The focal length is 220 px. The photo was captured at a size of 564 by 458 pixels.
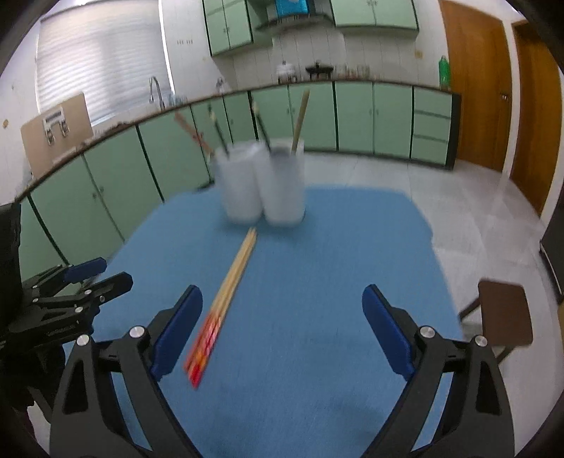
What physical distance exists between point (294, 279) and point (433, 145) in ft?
6.47

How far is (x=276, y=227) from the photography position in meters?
0.35

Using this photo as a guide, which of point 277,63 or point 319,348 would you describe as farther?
point 277,63

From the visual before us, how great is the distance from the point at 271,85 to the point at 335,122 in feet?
2.45

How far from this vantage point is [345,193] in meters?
0.41

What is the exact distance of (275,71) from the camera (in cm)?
192.2

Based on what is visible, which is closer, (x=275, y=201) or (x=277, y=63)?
(x=275, y=201)

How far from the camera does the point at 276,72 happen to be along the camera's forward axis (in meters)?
1.89

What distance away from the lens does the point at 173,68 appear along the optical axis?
5.096 ft

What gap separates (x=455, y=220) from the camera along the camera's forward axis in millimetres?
1021

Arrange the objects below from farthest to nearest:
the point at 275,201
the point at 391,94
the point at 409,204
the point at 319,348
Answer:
the point at 391,94 → the point at 409,204 → the point at 275,201 → the point at 319,348

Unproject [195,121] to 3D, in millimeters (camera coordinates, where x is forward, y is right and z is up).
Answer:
(1469, -699, 868)

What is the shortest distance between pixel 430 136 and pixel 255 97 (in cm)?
178.2

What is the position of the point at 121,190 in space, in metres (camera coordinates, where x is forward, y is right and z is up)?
(1.093, -1.045, 0.257)

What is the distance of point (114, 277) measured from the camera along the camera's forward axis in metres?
0.14

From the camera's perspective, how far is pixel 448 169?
1.56m

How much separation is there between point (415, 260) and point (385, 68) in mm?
2360

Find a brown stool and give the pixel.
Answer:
(503, 316)
